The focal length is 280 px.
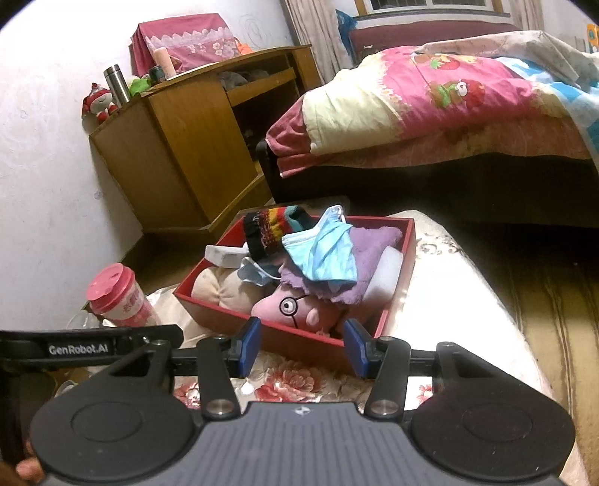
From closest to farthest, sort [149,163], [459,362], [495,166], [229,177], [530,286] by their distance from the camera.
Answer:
[459,362] < [495,166] < [530,286] < [149,163] < [229,177]

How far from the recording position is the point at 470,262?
0.326 metres

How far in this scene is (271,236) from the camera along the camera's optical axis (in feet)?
0.994

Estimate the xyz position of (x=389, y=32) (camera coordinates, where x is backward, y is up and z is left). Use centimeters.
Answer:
(-178.3, 206.3, -78.4)

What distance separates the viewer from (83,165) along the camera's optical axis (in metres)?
0.787

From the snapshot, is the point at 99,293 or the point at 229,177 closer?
the point at 99,293

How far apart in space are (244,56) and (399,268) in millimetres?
1090

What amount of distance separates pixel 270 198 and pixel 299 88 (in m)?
0.724

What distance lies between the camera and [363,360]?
9.3 cm

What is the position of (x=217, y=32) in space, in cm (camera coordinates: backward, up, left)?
(-115.6, 133.5, 49.6)

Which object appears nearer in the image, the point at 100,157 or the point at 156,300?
the point at 156,300

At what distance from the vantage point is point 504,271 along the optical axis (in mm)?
566

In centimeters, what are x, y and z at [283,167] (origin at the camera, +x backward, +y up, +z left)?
(-56.1, 19.6, 4.1)

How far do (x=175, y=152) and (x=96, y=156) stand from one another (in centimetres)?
46.6

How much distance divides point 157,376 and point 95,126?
1.222 meters

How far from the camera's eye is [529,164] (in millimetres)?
365

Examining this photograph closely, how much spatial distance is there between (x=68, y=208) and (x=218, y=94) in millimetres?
710

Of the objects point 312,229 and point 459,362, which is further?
point 312,229

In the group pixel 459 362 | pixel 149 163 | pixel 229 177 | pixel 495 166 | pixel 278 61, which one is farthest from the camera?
pixel 278 61

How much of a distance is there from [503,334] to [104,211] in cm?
125.0

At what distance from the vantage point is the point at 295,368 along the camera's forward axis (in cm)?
29.6

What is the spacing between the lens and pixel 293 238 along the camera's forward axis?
0.296 meters

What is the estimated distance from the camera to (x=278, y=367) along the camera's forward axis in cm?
30.2
